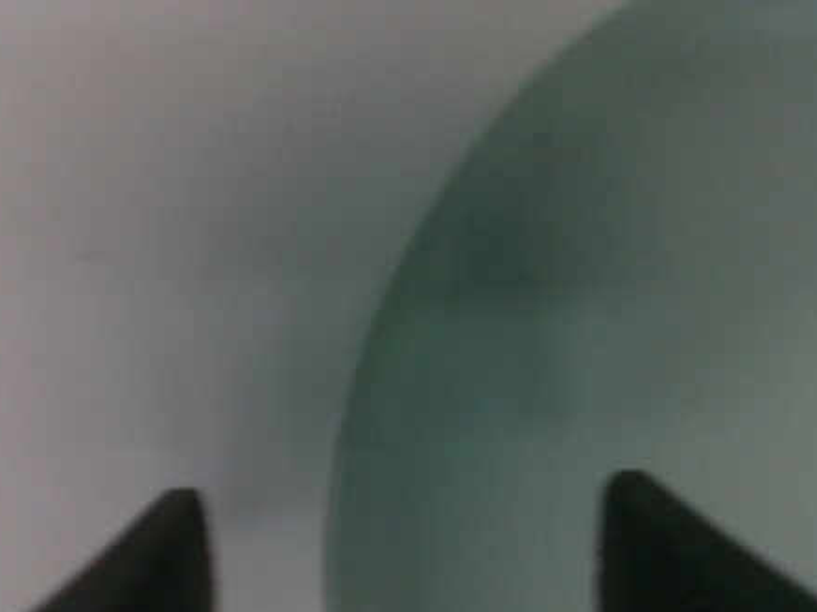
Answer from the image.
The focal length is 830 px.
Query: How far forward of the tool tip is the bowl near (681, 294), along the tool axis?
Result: The bowl near (681, 294) is 4.3 cm ahead.
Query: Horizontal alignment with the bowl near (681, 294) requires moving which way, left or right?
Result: It's right for the bowl near (681, 294).
